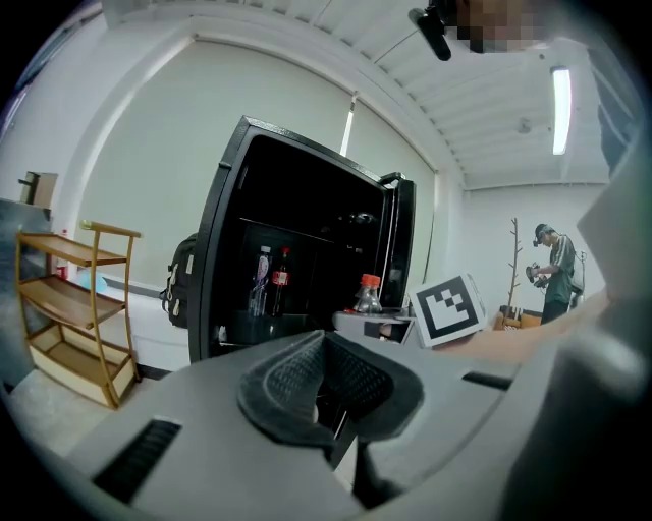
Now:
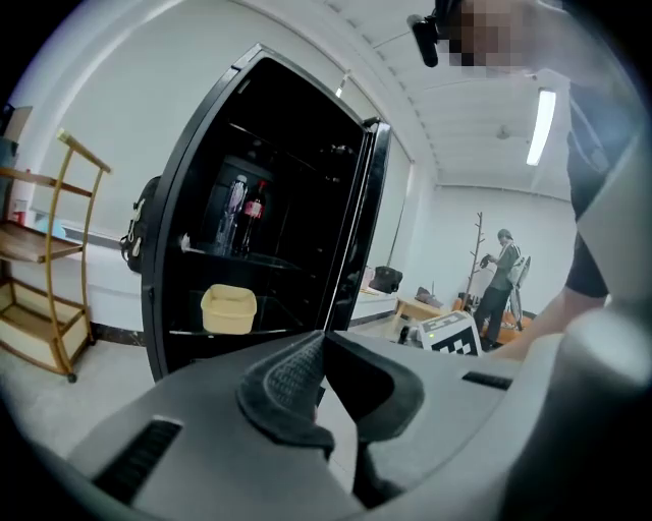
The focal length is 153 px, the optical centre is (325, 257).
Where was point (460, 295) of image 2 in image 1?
[502, 309]
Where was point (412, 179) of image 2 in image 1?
[438, 191]
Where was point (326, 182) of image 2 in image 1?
[349, 251]
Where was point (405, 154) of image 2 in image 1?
[427, 165]
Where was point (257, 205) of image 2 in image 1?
[283, 273]
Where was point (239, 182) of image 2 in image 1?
[264, 254]
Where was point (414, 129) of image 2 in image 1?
[432, 138]
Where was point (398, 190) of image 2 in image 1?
[426, 205]
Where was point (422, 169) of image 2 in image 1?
[447, 177]
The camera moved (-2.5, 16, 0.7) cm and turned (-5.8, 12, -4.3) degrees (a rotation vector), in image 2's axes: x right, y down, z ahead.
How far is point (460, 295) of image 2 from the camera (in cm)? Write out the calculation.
In image 1: (502, 309)
Lens distortion: too large to triangulate
Estimated depth ≈ 224.3 cm
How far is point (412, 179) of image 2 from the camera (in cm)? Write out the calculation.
In image 1: (438, 191)
Lens distortion: too large to triangulate
Estimated depth ≈ 224.1 cm
